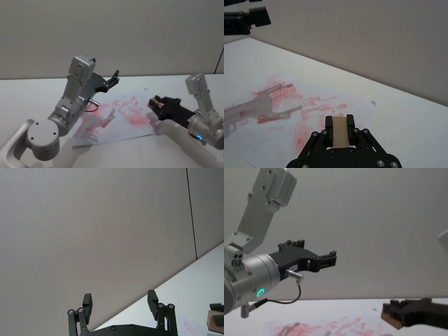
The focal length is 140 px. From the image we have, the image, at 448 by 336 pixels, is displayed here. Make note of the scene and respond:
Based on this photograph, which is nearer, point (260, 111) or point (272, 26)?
point (260, 111)

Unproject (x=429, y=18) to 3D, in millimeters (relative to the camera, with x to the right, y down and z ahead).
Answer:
(163, -114, 237)

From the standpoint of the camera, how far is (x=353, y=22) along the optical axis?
32.2 cm

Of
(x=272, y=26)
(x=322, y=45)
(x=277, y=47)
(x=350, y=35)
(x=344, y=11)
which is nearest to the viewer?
(x=344, y=11)

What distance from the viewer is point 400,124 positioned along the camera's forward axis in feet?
0.877

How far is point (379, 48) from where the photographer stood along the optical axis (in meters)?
0.321

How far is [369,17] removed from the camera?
294mm

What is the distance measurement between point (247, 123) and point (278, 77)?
15.3 centimetres

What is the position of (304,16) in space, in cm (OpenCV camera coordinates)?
(-8.8, -19.6, 39.5)

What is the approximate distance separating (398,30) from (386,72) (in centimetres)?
10.4

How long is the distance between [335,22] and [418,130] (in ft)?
0.993

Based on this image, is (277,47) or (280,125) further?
(277,47)

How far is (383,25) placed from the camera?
0.287 m

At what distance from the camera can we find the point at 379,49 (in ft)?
1.054

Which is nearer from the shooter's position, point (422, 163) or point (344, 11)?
point (422, 163)

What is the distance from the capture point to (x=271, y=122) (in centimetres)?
26.8

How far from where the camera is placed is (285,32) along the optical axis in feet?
1.582

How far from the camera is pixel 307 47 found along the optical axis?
462mm

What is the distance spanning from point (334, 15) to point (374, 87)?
0.676 feet

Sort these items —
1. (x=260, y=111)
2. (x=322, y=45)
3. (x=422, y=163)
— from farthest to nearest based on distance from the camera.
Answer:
1. (x=322, y=45)
2. (x=260, y=111)
3. (x=422, y=163)

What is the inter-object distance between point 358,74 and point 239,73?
0.354m

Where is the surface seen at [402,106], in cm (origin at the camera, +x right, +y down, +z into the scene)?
(14.7, 4.9, 30.1)

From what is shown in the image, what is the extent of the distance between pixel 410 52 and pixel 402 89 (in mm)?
100
